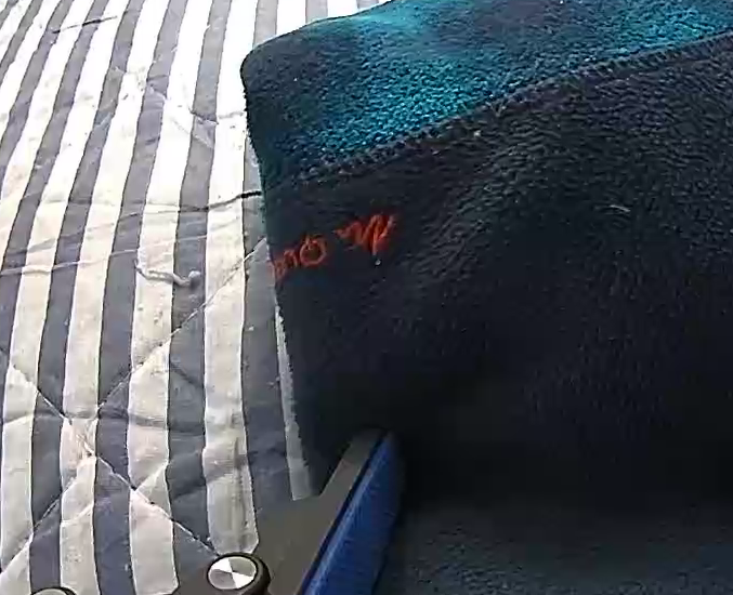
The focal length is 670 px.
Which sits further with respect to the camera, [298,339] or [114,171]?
[114,171]

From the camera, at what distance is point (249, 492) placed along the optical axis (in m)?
0.18

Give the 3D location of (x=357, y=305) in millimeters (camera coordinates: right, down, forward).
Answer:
(-2, 1, 122)

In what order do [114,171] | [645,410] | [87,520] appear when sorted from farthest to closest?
[114,171] > [87,520] > [645,410]

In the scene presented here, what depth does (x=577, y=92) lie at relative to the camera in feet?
0.38

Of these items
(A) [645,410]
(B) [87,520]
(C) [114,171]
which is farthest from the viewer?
(C) [114,171]

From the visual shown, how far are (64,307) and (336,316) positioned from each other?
13.6cm

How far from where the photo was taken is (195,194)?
0.23 metres

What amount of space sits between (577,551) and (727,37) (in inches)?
4.20

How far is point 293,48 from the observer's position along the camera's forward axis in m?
0.14

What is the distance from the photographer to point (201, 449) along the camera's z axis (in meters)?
0.18

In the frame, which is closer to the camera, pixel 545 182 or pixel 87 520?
pixel 545 182

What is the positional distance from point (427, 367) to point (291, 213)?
3.9cm

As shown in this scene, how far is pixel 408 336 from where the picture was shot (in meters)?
0.12

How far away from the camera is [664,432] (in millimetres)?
108

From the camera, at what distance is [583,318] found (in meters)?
0.11

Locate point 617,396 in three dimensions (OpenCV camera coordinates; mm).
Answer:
(43, 18, 110)

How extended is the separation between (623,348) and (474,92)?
55 mm

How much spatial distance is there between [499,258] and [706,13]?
0.239 ft

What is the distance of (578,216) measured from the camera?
11.1cm

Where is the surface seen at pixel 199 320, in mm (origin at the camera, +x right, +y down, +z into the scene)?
(-53, 7, 207)

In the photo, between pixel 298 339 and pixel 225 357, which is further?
pixel 225 357

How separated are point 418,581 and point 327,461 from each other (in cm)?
3.0
